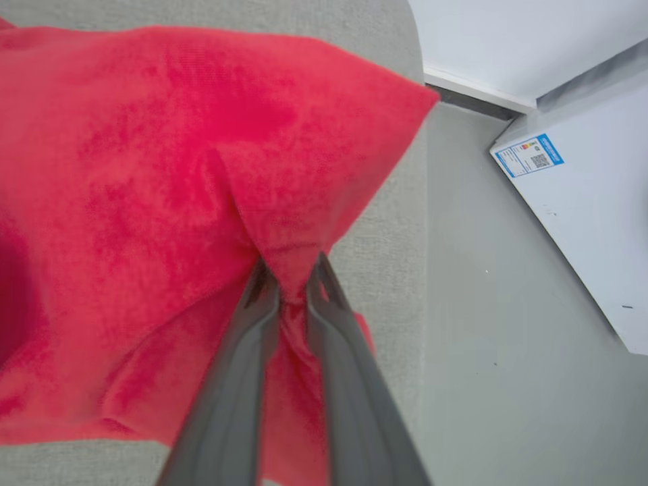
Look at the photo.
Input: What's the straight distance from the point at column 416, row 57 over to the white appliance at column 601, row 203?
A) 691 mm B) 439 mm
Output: A
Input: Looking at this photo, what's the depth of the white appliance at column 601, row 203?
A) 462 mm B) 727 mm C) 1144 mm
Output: B
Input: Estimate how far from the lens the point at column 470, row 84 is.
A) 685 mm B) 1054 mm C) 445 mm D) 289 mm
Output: A
